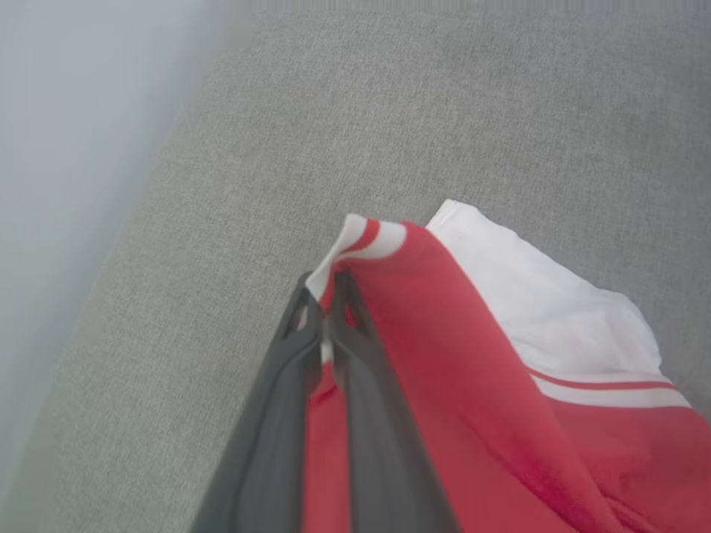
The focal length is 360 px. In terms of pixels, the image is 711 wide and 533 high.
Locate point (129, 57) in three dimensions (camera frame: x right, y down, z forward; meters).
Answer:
(-0.257, -0.238, 0.388)

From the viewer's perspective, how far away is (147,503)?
218 mm

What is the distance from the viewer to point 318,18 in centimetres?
30.7

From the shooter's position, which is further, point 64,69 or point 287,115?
point 64,69

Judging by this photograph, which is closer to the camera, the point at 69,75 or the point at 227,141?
the point at 227,141

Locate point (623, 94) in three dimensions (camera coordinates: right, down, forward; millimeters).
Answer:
(184, -118, 242)

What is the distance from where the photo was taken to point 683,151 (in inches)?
9.02

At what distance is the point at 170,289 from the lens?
0.848ft

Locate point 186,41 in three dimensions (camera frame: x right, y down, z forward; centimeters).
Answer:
(-22.1, -29.5, 45.0)

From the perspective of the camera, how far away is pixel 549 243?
0.721 feet

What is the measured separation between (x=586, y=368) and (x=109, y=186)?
49.3cm

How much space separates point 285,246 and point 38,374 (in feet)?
1.248

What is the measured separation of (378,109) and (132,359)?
0.251m

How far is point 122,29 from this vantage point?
37.1 cm

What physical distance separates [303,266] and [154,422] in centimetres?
14.1

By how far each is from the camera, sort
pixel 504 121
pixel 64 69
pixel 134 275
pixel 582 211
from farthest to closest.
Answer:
pixel 64 69
pixel 134 275
pixel 504 121
pixel 582 211

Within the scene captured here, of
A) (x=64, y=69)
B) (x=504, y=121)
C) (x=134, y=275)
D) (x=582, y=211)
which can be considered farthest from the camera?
(x=64, y=69)

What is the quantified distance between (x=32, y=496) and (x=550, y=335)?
1.179ft

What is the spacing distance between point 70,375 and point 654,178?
42.4cm

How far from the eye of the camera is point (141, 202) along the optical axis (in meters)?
0.291

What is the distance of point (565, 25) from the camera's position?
0.866ft

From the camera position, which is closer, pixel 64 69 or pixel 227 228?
pixel 227 228

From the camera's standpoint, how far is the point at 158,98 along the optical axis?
17.25 inches
